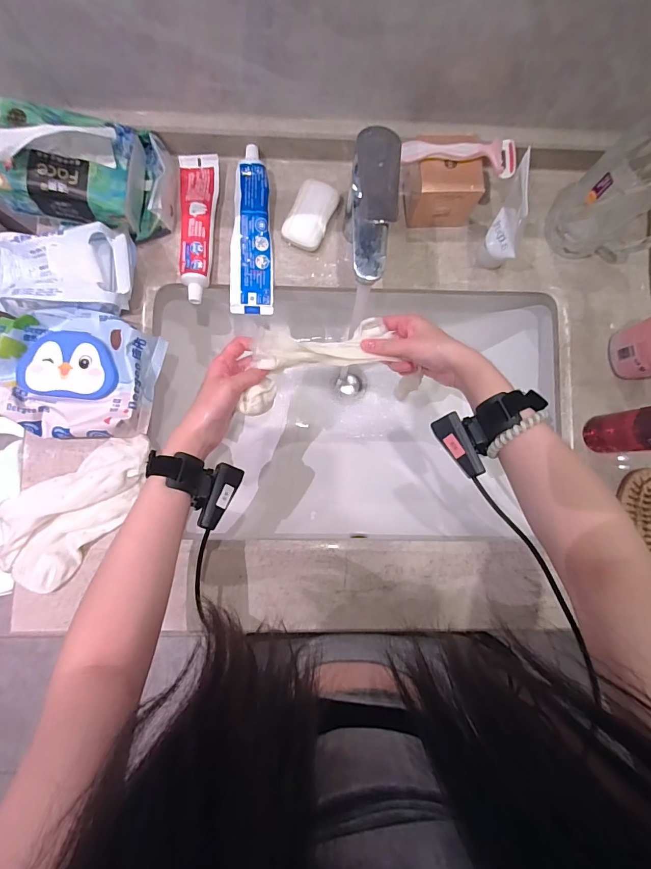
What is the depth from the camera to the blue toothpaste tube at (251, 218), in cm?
48.5
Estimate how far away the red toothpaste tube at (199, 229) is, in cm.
48.5
